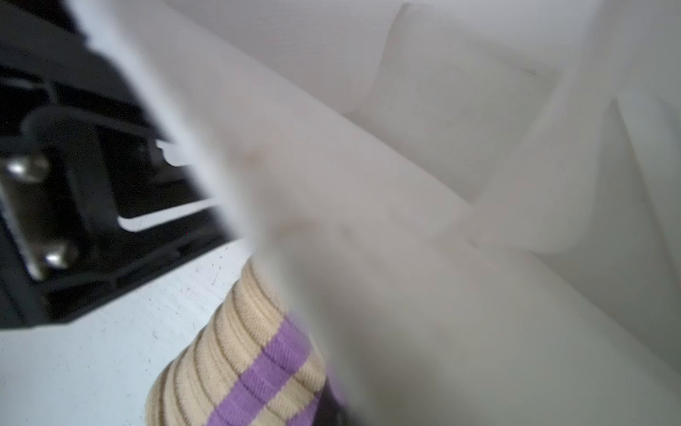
The camera is separated from the sock seen at (x=238, y=387) by 9 centimetres.
From where the picture was taken, the spot at (x=224, y=312) is about 10 centimetres away.
The distance separating the spot at (x=224, y=312) and the sock seen at (x=238, y=387) is roughly 2 centimetres.
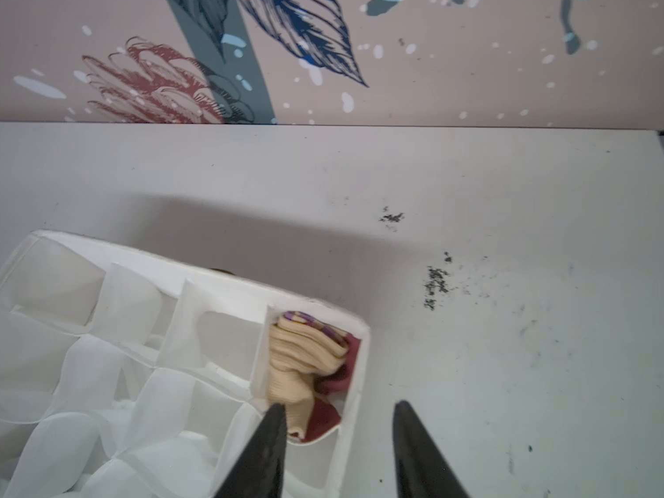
The camera is separated from the tan sock seen at (x=305, y=357) by 24 centimetres.
From where the picture was taken, the spot at (x=557, y=10) is about 30 centimetres away.
The distance separating the tan sock seen at (x=305, y=357) and the spot at (x=434, y=422) is roughly 14 centimetres.
